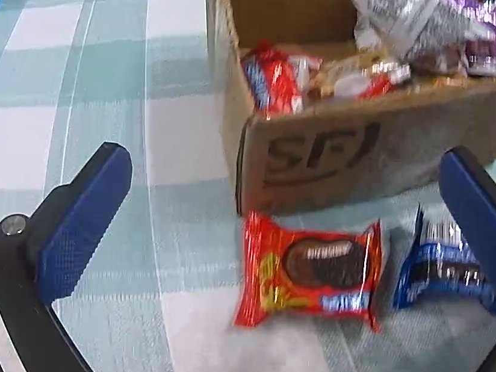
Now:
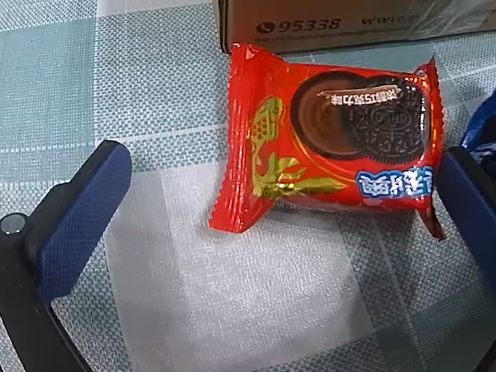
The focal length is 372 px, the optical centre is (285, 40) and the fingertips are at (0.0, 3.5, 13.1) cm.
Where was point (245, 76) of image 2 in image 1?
[254, 235]
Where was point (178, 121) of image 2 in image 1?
[211, 260]
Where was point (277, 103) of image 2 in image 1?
[274, 256]
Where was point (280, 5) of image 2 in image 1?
[275, 195]
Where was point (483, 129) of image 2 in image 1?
[408, 267]
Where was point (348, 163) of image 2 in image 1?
[316, 291]
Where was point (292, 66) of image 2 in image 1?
[283, 231]
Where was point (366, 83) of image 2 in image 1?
[329, 243]
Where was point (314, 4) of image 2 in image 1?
[297, 193]
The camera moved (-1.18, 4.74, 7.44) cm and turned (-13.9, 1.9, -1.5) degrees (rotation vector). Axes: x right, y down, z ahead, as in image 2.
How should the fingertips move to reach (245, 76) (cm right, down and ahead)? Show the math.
In image 1: (254, 235)
Lens distortion: too large to triangulate
Depth ≈ 12.7 cm
Right of the camera = (x − centre x) × depth / focal length = (245 − 285) × 12.7 / 372 = -1.4 cm
Down from the camera = (y − centre y) × depth / focal length = (76 − 40) × 12.7 / 372 = 1.2 cm
Offset = (right, down, depth) − fingertips = (-1.4, 1.2, 12.7) − (0.0, 3.5, 13.1) = (-1.4, -2.3, -0.4) cm
Between the fingers? no
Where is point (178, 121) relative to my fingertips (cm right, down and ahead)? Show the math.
In image 1: (211, 260)
Lens distortion: too large to triangulate
Depth ≈ 12.9 cm
Right of the camera ≈ -3.9 cm
Down from the camera ≈ 2.9 cm
Offset = (right, down, depth) − fingertips = (-3.9, 2.9, 12.9) − (0.0, 3.5, 13.1) = (-3.9, -0.6, -0.2) cm
Between the fingers? maybe
